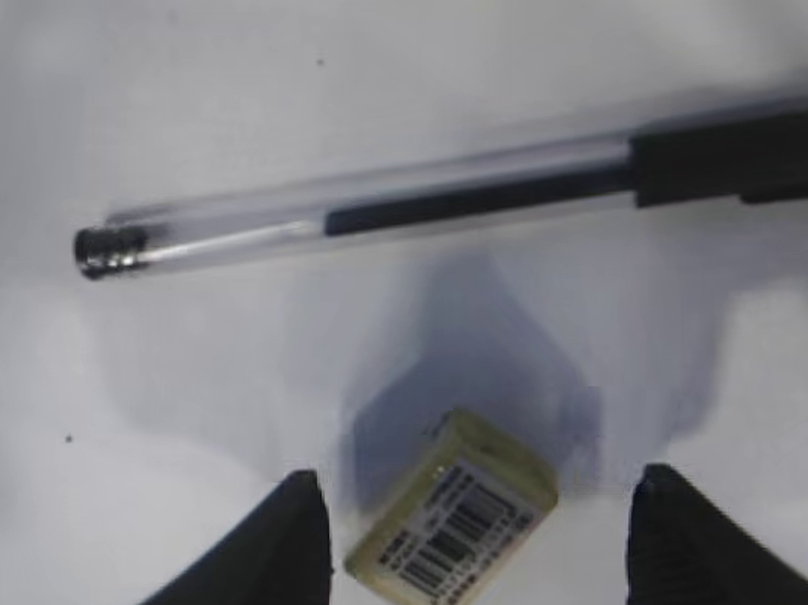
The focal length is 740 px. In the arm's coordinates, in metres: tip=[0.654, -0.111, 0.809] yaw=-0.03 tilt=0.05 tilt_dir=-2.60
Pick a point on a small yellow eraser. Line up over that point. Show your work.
Small yellow eraser: pixel (452, 539)
Going straight down, the gripper lands at: (473, 488)
Gap right in the image ~ -0.004 m
Gap up in the image ~ -0.007 m
Image right, in the arm's axes = (cos(yaw), sin(yaw)) = (cos(-0.03), sin(-0.03)) = (1.000, -0.030)
Image up, in the arm's axes = (-sin(yaw), cos(yaw)) = (0.030, 1.000)
Move = gap right * image right + gap up * image up = -0.004 * (1.000, -0.030) + (-0.007) * (0.030, 1.000) = (-0.004, -0.007) m
Target = tip + move = (0.654, -0.111) + (-0.004, -0.007) = (0.650, -0.118) m
Length of the move = sqrt((-0.004)**2 + (-0.007)**2) = 0.008 m
Lined up before the move (within 0.02 m)? 0.008 < 0.02, so yes
